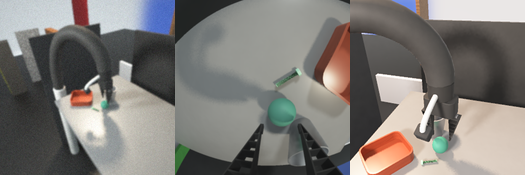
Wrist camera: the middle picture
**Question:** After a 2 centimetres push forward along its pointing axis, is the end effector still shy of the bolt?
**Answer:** yes

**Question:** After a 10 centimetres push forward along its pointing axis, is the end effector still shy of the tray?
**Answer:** no

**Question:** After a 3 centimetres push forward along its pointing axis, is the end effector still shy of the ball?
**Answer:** no

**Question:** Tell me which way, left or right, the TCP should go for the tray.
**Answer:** right

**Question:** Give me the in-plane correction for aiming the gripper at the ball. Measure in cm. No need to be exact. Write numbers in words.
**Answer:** right by zero centimetres and up by two centimetres

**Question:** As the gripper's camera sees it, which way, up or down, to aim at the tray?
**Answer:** up

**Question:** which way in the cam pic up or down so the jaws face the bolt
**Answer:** up

